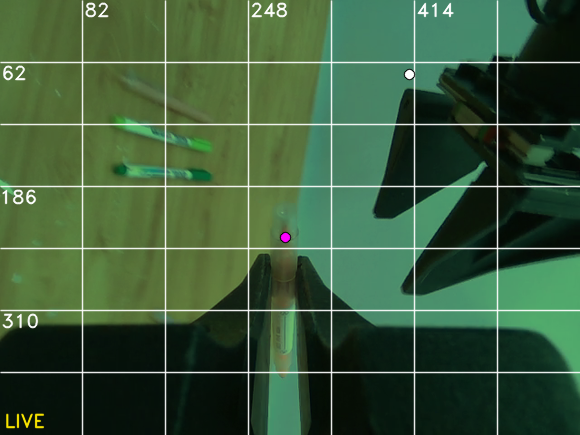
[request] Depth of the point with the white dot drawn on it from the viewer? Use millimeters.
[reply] ~757 millimeters.
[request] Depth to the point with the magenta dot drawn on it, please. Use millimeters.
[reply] ~112 millimeters.
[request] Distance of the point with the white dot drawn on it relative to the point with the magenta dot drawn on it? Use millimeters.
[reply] ~763 millimeters.
